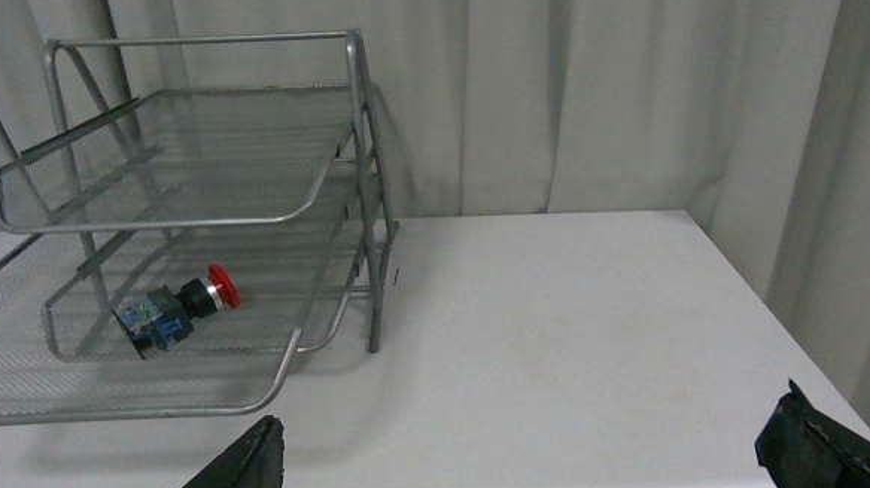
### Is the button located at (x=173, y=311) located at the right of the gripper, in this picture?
nope

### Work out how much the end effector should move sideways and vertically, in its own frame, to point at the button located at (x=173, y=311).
22.7 cm left, 17.8 cm down.

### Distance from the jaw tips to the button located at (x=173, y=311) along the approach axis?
31.0 cm forward.

